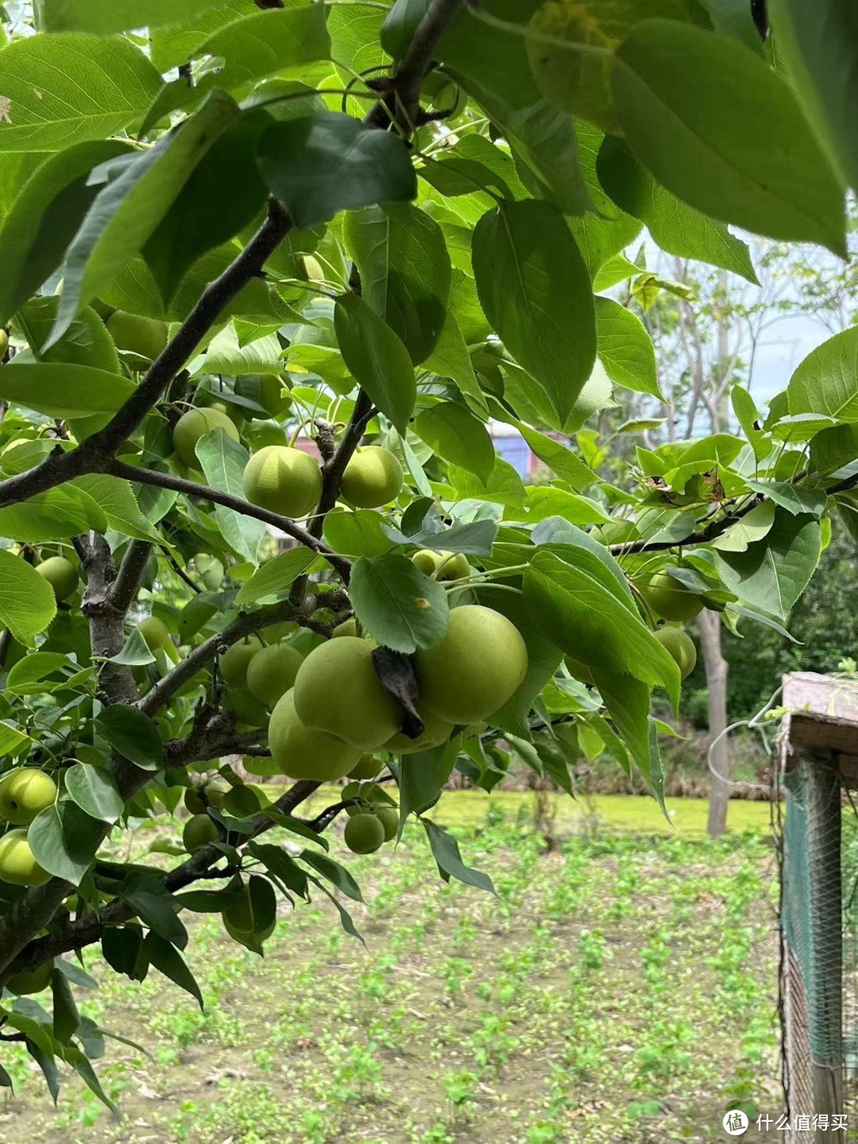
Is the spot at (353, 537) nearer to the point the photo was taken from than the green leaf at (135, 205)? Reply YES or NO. NO
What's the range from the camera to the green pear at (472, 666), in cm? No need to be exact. About 67cm
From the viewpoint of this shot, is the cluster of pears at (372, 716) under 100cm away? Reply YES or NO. YES
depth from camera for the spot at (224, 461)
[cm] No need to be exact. About 90cm
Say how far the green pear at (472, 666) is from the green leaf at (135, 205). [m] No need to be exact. About 0.25m
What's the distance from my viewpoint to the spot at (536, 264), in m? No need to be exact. About 0.64m
